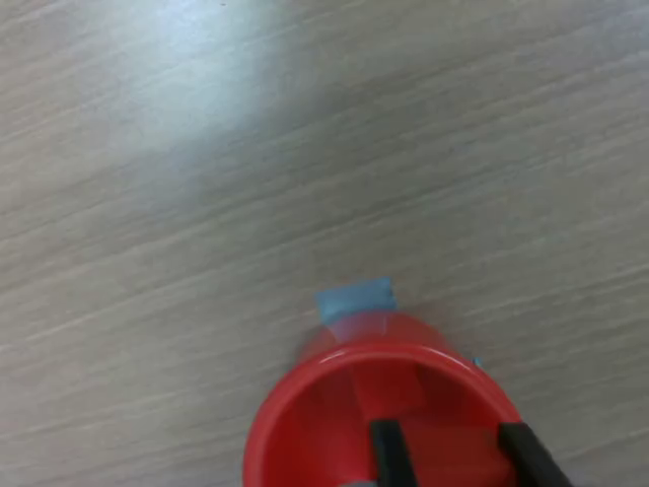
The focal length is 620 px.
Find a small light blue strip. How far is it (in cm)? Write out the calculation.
Pixel: (339, 303)
Opposite edges: (318, 309), (391, 293)
Span in the image = sqrt((391 - 318)^2 + (309 - 293)^2) = 75 px
Real span ≈ 3.3 cm
Distance = focal length * real span / span in the image = 620 * 3.3 / 75 = 27.3 cm
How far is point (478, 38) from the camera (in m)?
0.255
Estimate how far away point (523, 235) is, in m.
0.266
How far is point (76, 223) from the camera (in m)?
0.273
